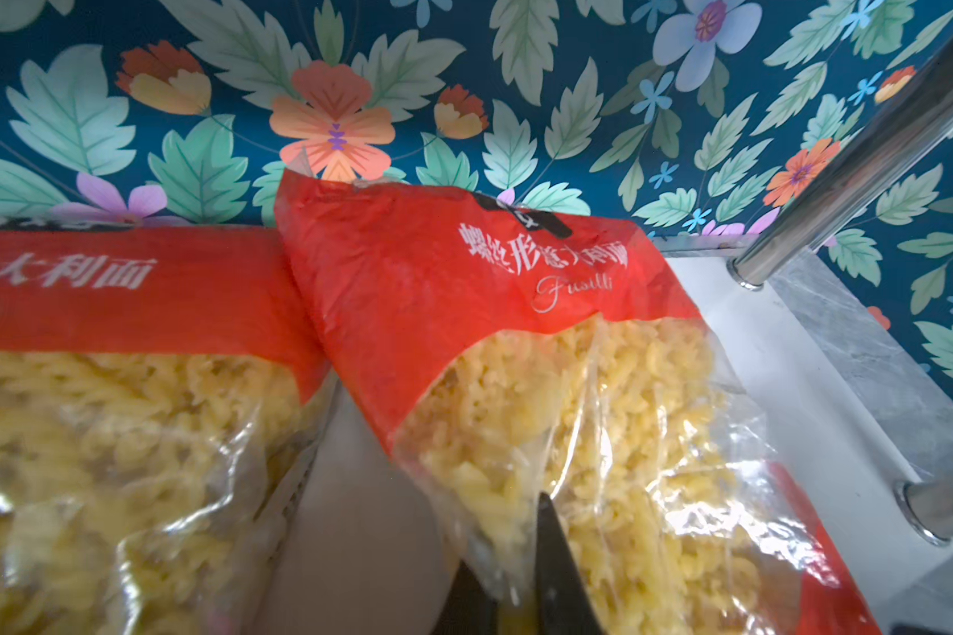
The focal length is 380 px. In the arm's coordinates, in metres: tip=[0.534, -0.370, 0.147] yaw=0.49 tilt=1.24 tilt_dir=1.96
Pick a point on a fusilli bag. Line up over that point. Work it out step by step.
Fusilli bag: at (163, 387)
Where the gripper would land: (516, 518)
Error right in the image ≈ -0.085 m
Error up in the image ≈ 0.019 m
Image right, in the arm's axes = (cos(yaw), sin(yaw)) = (cos(0.49), sin(0.49)) = (0.882, 0.471)
Image up, in the arm's axes = (-sin(yaw), cos(yaw)) = (-0.471, 0.882)
Move = error right × image right + error up × image up = -0.085 × (0.882, 0.471) + 0.019 × (-0.471, 0.882) = (-0.084, -0.023) m
Target = tip + move = (0.534, -0.370) + (-0.084, -0.023) = (0.450, -0.393) m
Distance to move = √((-0.084)² + (-0.023)²) = 0.087 m
Lined up to begin with (within 0.02 m)? 0.087 ≥ 0.02, so no
